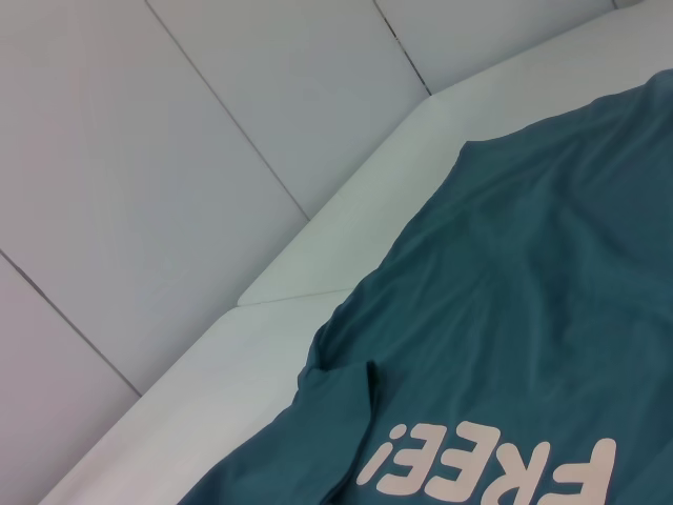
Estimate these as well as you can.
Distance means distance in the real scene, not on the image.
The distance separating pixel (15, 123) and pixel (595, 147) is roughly six hundred seventy-nine millimetres.
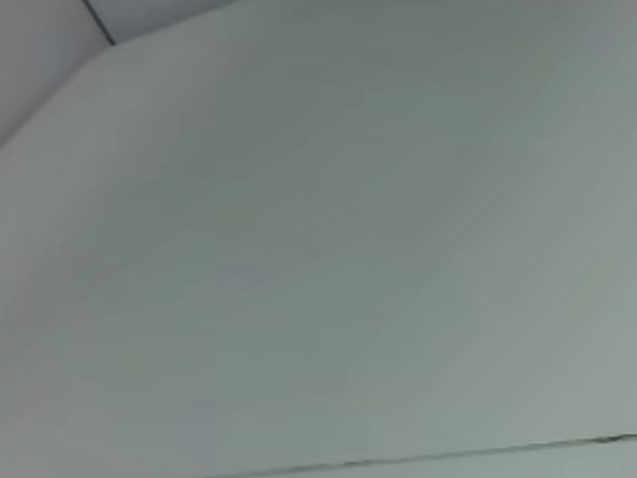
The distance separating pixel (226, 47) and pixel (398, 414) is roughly six hundred thirteen millimetres.
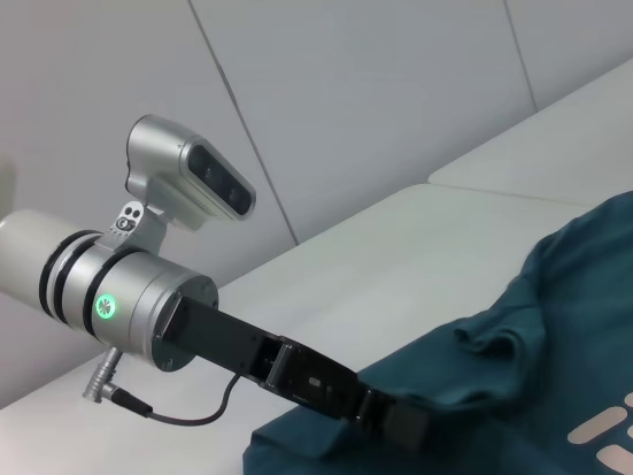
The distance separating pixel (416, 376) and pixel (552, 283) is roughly one hundred thirty-five millimetres.
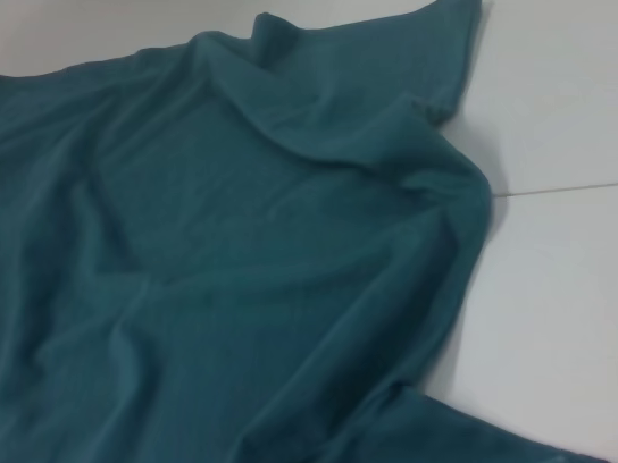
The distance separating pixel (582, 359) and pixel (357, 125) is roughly two hundred twenty millimetres.
